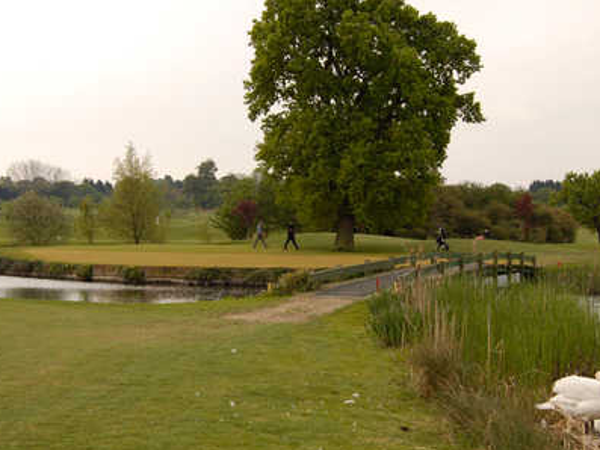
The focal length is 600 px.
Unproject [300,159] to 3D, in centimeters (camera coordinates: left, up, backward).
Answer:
(-1, 357, -3252)

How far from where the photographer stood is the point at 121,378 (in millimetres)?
8208

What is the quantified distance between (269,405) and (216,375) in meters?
1.54

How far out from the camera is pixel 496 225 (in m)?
60.8

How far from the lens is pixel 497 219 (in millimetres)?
61637

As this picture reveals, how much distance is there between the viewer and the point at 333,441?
615 centimetres

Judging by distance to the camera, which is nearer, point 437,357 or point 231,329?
point 437,357

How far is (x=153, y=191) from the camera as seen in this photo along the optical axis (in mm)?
57669

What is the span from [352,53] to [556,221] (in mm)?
39124

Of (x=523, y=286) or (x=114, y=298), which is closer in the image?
(x=523, y=286)

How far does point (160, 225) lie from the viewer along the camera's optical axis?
61.7 m

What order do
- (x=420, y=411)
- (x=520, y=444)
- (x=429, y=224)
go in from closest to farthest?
(x=520, y=444) → (x=420, y=411) → (x=429, y=224)

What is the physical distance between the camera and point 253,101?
112 feet

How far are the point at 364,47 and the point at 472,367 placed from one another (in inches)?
967

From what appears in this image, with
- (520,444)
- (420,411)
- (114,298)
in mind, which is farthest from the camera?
(114,298)

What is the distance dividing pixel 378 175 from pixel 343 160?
6.55 ft

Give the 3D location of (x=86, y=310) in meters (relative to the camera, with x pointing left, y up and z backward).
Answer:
(5.77, -2.30, -16.49)

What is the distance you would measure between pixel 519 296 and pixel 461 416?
5419mm

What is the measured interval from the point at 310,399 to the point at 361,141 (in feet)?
80.3

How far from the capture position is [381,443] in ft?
20.5

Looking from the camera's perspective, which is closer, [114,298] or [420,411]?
[420,411]

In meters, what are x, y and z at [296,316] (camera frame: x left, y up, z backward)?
(0.07, -2.27, -15.17)

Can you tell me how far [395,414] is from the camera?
7325 millimetres
